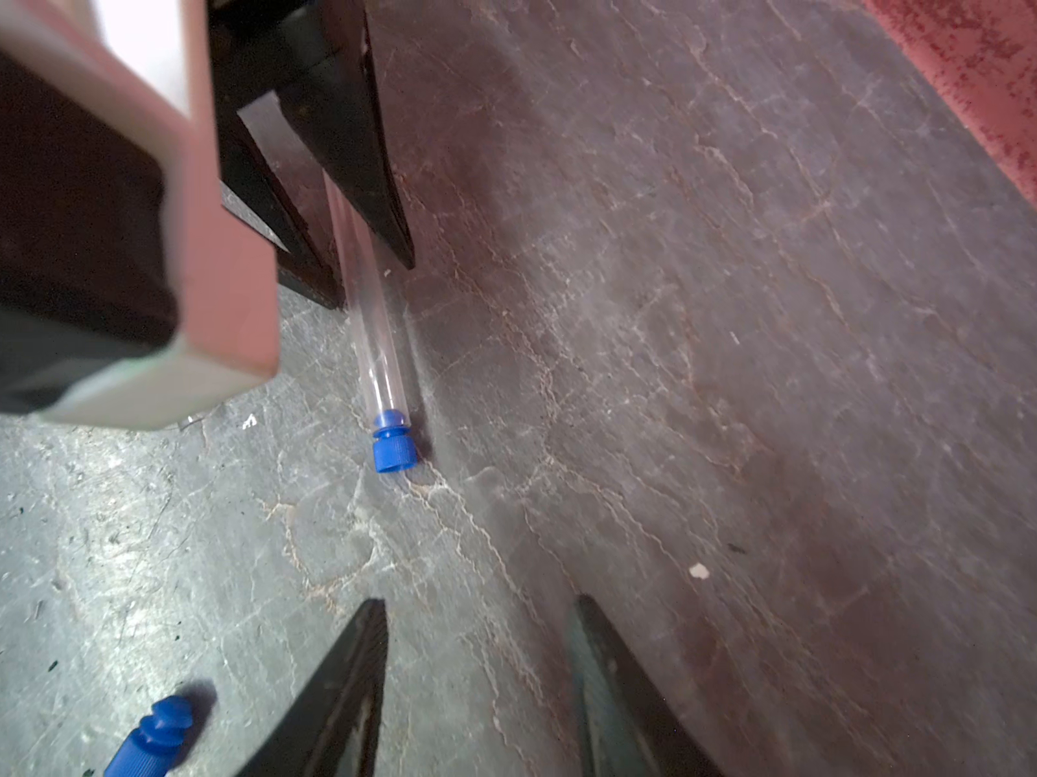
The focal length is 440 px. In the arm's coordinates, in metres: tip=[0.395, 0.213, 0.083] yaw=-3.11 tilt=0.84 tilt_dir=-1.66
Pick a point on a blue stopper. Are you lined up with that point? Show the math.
Blue stopper: pixel (395, 449)
Where the gripper would land if lowered straight down: (451, 605)
Offset right in the image ≈ -0.023 m
Offset up in the image ≈ 0.051 m
Image right, in the arm's axes = (cos(yaw), sin(yaw)) = (cos(-3.11), sin(-3.11)) = (-1.000, -0.032)
Image up, in the arm's axes = (-sin(yaw), cos(yaw)) = (0.032, -1.000)
Move = offset right · image right + offset up · image up = -0.023 · (-1.000, -0.032) + 0.051 · (0.032, -1.000) = (0.025, -0.050) m
Goal = tip + move = (0.395, 0.213) + (0.025, -0.050) = (0.420, 0.163) m
Distance to move = √(0.025² + (-0.050)²) = 0.056 m
Lined up (within 0.02 m)? 0.056 ≥ 0.02, so no
